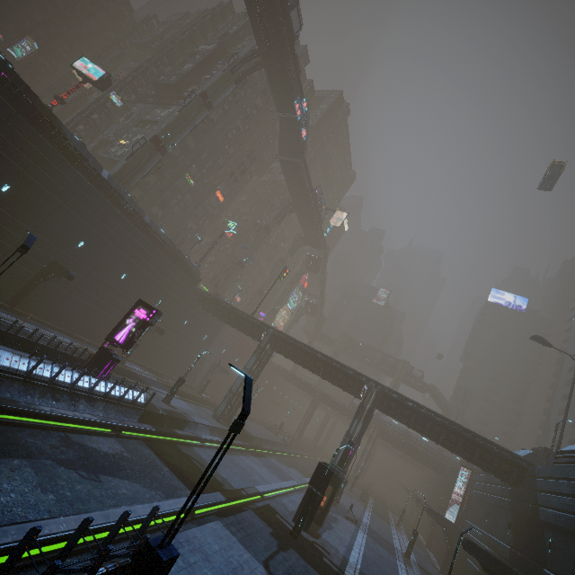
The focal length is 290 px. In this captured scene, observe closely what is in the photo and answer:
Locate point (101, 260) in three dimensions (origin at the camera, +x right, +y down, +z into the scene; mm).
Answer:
(-18683, -2746, 28812)

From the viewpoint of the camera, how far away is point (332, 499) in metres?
20.9

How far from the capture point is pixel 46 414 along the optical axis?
42.5 ft

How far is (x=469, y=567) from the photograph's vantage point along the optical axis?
25969 mm

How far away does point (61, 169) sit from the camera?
23.6 metres

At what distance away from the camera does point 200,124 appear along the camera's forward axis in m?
43.1

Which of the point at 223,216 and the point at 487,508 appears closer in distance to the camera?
the point at 487,508

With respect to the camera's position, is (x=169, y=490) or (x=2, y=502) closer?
(x=2, y=502)

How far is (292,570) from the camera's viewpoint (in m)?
12.6

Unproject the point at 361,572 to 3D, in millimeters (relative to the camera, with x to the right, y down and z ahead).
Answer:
(4447, 17115, 17250)

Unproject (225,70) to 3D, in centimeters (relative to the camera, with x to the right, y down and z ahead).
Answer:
(-807, -2844, 3769)

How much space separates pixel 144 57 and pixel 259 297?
54.3 m

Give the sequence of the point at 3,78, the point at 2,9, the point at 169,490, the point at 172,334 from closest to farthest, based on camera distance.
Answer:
the point at 169,490 < the point at 3,78 < the point at 172,334 < the point at 2,9

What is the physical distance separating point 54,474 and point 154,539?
29.7ft

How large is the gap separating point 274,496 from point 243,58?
50.2 metres

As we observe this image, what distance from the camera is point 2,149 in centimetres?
2047

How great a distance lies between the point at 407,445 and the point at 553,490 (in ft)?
132

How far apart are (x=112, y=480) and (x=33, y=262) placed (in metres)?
20.8

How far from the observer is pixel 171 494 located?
1461 centimetres

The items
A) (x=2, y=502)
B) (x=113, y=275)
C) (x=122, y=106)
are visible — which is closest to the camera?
(x=2, y=502)

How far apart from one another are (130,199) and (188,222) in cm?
1762

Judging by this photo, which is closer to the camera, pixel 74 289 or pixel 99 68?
pixel 74 289

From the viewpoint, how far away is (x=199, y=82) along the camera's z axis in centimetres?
4356
